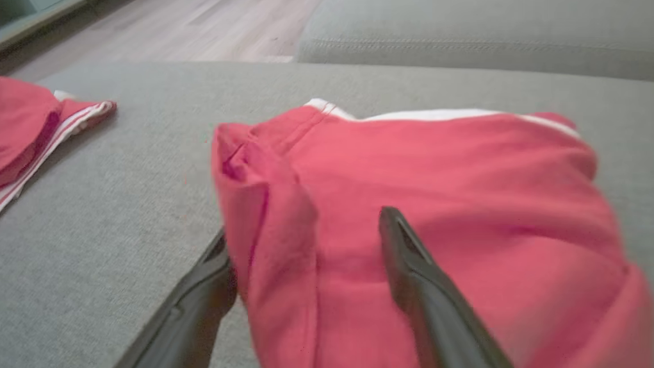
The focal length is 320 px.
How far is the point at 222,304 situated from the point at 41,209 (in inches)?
8.62

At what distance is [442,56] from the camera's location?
42.4 centimetres

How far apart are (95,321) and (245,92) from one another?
0.712 feet

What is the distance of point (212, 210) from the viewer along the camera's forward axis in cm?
18.8

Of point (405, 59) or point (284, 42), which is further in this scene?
point (284, 42)

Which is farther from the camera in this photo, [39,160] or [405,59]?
[405,59]

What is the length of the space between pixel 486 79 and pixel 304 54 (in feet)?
0.976

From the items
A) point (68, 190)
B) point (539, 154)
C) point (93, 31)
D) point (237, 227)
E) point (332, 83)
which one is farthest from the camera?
point (93, 31)

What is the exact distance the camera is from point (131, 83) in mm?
353

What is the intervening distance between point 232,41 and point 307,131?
1.391m

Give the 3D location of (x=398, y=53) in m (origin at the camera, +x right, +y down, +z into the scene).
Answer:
(0.096, -0.177, 0.440)

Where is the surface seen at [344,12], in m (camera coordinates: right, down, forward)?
(0.026, -0.258, 0.485)

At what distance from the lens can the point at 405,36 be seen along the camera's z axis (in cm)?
43.6

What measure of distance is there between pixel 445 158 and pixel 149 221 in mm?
172

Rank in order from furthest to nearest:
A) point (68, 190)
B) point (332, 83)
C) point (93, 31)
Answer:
1. point (93, 31)
2. point (332, 83)
3. point (68, 190)

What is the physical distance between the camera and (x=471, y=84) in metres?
0.265

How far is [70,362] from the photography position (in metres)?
0.139

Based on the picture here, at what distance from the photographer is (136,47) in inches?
58.97

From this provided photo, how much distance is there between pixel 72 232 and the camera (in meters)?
0.192

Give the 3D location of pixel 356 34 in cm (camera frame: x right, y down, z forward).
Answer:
(4.1, -21.2, 45.7)

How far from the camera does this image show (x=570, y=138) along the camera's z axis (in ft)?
0.455

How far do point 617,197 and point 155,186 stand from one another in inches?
10.70

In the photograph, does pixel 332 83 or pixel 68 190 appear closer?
pixel 68 190
